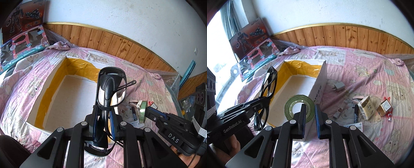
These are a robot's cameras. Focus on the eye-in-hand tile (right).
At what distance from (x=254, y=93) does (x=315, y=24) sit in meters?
0.71

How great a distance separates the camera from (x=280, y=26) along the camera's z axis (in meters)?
0.62

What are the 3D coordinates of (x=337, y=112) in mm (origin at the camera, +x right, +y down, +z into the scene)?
(105, 101, 275)

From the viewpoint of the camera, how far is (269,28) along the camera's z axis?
2.155ft

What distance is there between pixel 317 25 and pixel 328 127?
690 millimetres

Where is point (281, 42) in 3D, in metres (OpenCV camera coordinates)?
(-0.315, -0.476, 0.743)

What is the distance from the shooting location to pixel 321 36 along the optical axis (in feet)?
1.89

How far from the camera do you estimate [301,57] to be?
61.4 centimetres

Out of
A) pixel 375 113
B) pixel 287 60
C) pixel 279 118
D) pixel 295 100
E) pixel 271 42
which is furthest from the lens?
pixel 271 42

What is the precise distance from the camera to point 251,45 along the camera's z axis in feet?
2.06

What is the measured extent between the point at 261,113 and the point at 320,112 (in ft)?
0.39

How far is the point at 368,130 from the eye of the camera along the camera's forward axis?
196 millimetres

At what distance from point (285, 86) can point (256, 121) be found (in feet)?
1.05

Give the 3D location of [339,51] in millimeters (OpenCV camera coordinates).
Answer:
(240, -278, 568)

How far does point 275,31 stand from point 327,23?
566 millimetres

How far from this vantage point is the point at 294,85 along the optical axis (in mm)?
428

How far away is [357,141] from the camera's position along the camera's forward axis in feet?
0.15

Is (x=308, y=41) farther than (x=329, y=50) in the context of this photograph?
Yes

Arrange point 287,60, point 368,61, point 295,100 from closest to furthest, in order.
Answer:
point 295,100 → point 287,60 → point 368,61

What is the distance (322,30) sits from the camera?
527mm

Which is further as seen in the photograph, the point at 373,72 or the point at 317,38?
the point at 317,38

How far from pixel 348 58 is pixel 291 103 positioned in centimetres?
53.0
